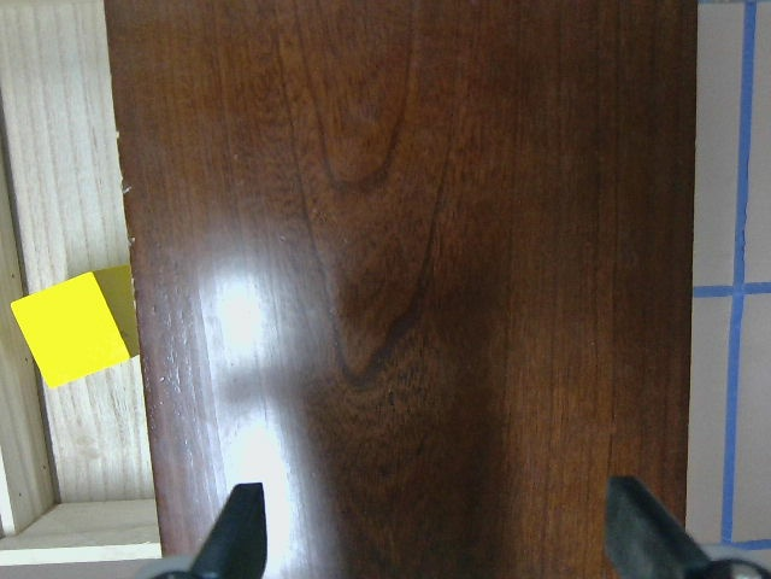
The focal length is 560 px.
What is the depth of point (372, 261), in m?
0.256
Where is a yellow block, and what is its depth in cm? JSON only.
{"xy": [78, 322], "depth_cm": 29.4}
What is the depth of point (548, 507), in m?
0.273
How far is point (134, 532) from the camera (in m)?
0.320
